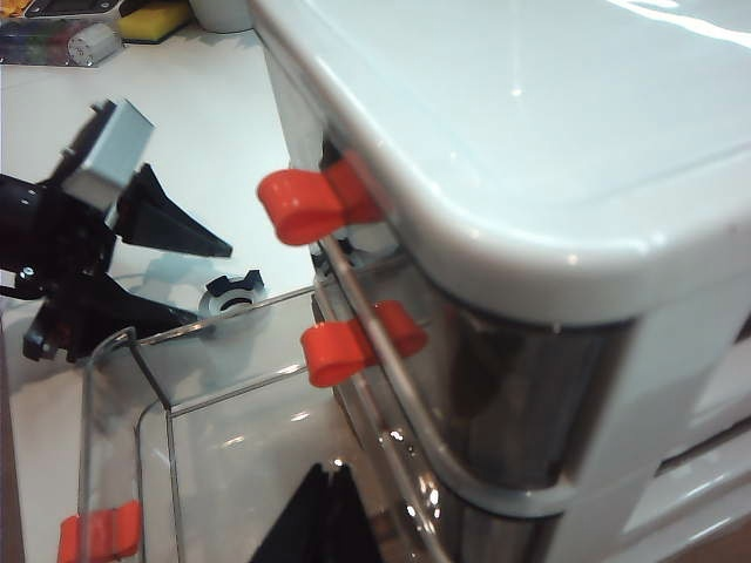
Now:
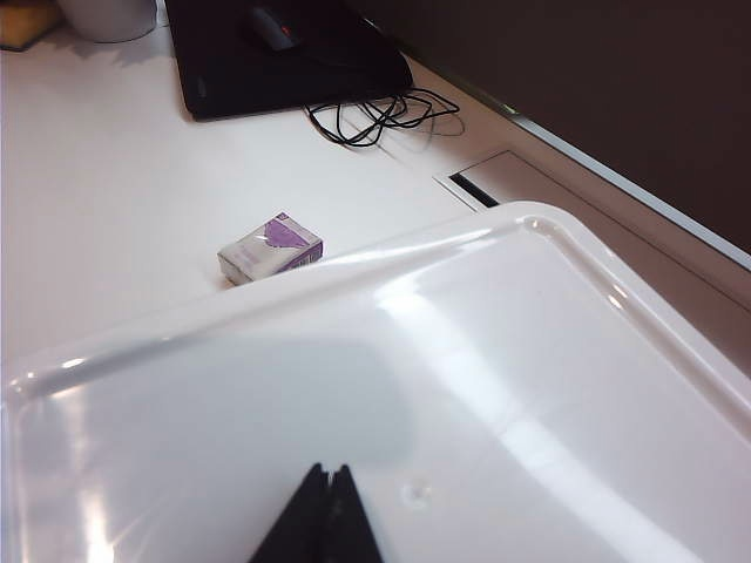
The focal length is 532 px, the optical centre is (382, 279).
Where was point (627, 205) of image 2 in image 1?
out of view
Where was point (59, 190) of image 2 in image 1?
[198, 139]
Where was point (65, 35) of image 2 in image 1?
[193, 30]
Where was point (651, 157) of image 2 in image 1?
out of view
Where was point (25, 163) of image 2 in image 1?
[167, 121]
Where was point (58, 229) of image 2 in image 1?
[199, 166]
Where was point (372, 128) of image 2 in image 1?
hidden
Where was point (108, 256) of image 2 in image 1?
[244, 183]
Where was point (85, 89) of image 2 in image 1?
[214, 67]
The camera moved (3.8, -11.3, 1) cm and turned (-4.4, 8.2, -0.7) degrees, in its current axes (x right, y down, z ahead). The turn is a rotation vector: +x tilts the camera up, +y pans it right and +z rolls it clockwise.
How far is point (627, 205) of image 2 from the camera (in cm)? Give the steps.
In image 1: out of view, so can't triangulate
Depth by eye ≈ 54.3 cm
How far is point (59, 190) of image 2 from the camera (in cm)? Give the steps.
In image 1: (198, 139)
Lens distortion: small
Corrected for the turn = (198, 139) rotated by (4.4, -8.2, 0.7) degrees = (104, 81)
Shift in y = 81 - 190 = -109 px
Pixels from centre = 81 - 279 = -198 px
Depth = (focal length × move down - pixels from centre × move ahead) / shift = (532 × (-11.3) - (-198) × 1) / (-109) = (-6011.6 - (-198)) / (-109) = -5813.6 / (-109) = 53.3 cm
